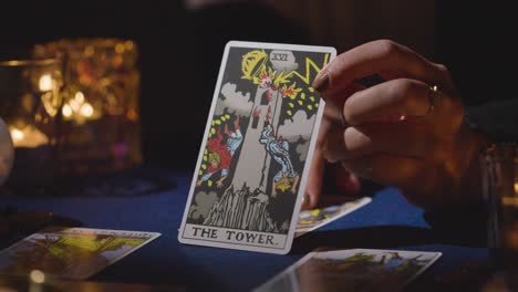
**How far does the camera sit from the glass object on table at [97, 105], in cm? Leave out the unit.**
86.5

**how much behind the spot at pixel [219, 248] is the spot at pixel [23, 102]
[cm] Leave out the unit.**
17.2

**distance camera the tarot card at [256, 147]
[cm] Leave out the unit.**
66.4

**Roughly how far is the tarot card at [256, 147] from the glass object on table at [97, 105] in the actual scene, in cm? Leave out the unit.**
23.3

